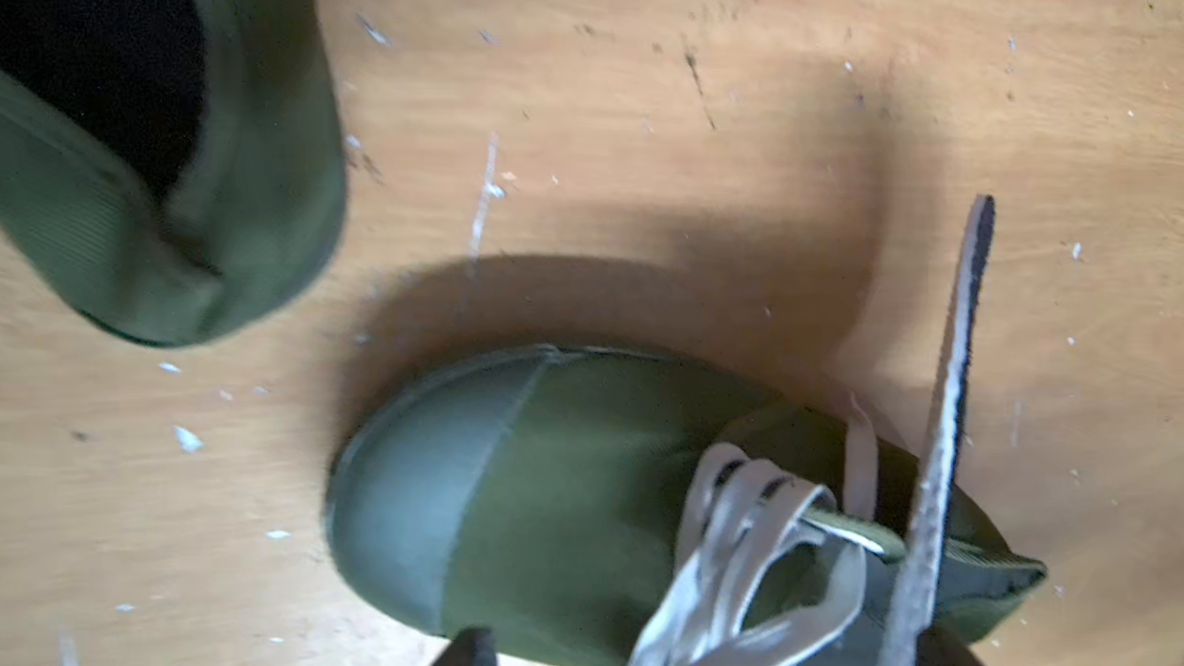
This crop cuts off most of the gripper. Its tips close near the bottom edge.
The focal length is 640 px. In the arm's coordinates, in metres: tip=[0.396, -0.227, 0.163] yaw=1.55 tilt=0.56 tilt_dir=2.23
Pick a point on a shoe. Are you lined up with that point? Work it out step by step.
Shoe: at (550, 474)
Going straight down, the gripper lands at: (529, 430)
Offset right in the picture: about 0.005 m
Offset up in the picture: about -0.014 m
Picture right, in the arm's axes = (cos(yaw), sin(yaw)) = (cos(1.55), sin(1.55)) = (0.021, 1.000)
Picture up, in the arm's axes = (-sin(yaw), cos(yaw)) = (-1.000, 0.021)
Move = offset right * picture right + offset up * picture up = 0.005 * (0.021, 1.000) + (-0.014) * (-1.000, 0.021) = (0.014, 0.005) m
New position = tip + move = (0.396, -0.227) + (0.014, 0.005) = (0.410, -0.222) m
Length of the move = sqrt(0.014^2 + 0.005^2) = 0.015 m
Lined up (within 0.02 m)? 0.015 < 0.02, so yes
